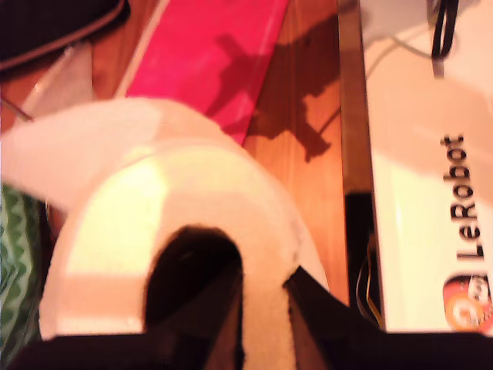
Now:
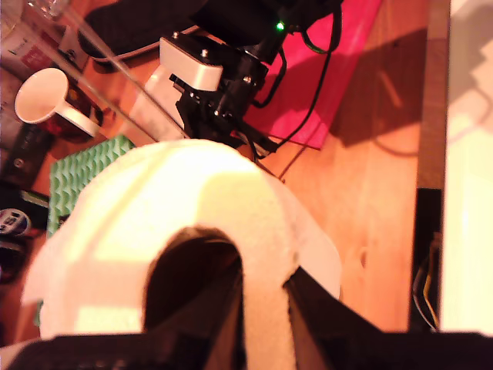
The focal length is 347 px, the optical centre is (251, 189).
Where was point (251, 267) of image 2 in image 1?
moved
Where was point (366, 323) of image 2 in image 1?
on the gripper
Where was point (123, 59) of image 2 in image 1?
[1, 71]
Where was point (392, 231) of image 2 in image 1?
[325, 241]
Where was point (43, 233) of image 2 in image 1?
out of view
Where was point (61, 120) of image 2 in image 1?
out of view
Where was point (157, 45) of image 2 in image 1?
[40, 51]
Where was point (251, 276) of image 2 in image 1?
moved
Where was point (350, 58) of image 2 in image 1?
[262, 56]
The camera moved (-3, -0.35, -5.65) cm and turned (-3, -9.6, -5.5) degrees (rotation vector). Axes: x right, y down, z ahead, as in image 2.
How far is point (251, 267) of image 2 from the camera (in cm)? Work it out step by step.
Match in image 1: it moved, so can't triangulate
Depth by eye ≈ 10.6 cm
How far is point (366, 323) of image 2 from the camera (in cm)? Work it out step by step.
Match in image 1: it moves with the camera, so can't triangulate
Depth by eye ≈ 8.4 cm
